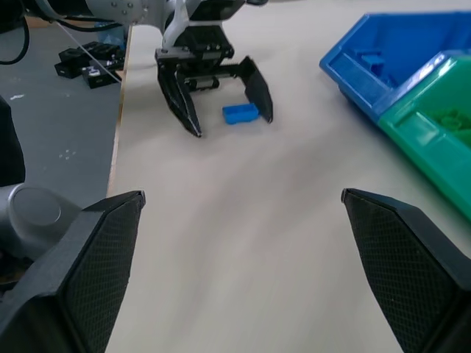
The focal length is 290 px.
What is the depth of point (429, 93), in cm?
21.9
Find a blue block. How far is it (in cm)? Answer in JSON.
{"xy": [246, 113], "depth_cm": 28.0}
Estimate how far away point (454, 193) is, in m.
0.186
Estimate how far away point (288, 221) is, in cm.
19.7
